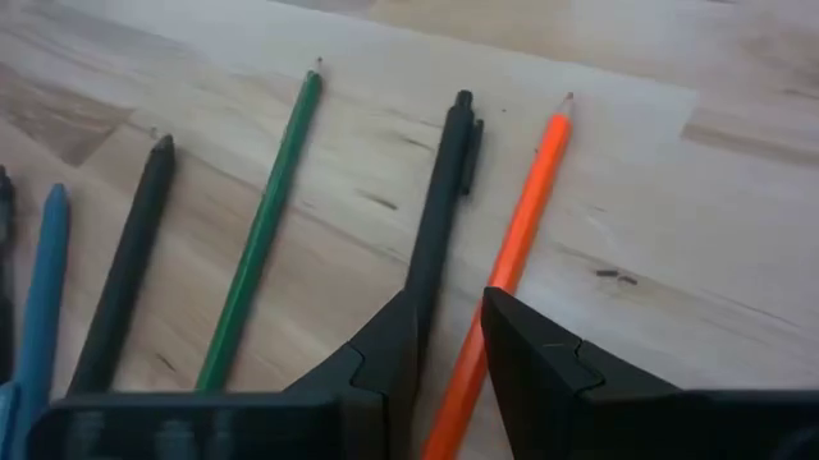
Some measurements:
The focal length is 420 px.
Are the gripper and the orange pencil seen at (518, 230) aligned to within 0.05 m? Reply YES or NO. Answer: YES
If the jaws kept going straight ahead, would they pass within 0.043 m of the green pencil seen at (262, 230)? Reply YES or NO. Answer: NO
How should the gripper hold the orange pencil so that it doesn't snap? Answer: Gently, around the middle
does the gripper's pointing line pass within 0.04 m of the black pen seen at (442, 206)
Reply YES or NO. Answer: YES
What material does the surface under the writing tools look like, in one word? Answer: Wood
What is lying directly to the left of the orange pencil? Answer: A black pen with a clip is lying directly to the left of it.
